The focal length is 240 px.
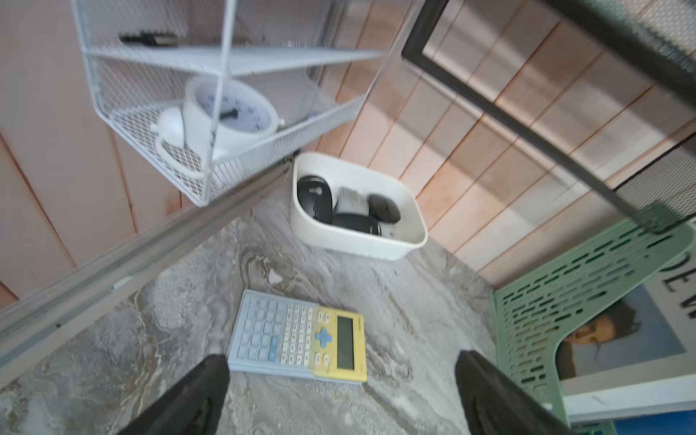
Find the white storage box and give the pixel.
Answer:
(350, 244)

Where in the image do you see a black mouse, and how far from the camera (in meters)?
(314,197), 0.379 meters

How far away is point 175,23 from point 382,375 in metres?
0.418

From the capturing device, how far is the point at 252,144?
0.210 metres

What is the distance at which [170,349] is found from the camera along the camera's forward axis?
9.61 inches

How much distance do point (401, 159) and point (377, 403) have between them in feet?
1.271

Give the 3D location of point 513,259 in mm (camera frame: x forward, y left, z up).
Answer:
(486, -341, -69)

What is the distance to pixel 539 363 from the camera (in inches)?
13.53

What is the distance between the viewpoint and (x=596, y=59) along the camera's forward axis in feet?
1.039

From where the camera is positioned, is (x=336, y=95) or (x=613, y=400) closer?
(x=613, y=400)

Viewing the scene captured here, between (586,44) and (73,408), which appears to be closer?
(73,408)

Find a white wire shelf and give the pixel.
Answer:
(225, 166)

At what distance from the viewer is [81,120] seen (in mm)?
212

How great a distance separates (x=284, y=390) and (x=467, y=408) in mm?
224

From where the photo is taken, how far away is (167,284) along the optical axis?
278 mm

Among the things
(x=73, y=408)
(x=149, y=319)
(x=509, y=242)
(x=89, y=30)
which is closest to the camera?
(x=89, y=30)

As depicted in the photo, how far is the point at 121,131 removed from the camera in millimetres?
210

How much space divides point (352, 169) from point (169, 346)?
36.6 cm

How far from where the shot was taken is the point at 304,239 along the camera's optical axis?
38.5 centimetres

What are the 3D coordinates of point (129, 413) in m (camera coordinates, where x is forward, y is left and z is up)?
(0.208, 0.182, -0.153)
